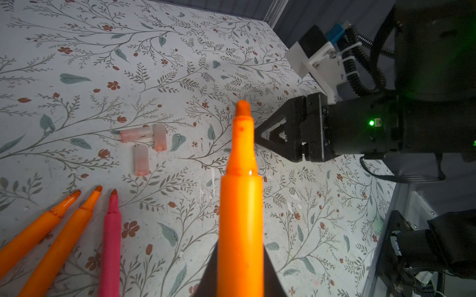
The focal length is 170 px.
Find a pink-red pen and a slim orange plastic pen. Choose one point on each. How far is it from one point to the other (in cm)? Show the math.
Pink-red pen: pixel (111, 239), depth ~ 16.3 cm
Slim orange plastic pen: pixel (40, 281), depth ~ 13.3 cm
Difference across the image ~ 3.8 cm
Depth difference = 16.3 - 13.3 = 3.0 cm
Straight-line distance = sqrt(difference across the image**2 + depth difference**2) = sqrt(3.8**2 + 3.0**2) = 4.8 cm
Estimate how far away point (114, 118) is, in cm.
23.2
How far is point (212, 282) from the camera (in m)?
0.064
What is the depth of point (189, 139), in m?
0.268
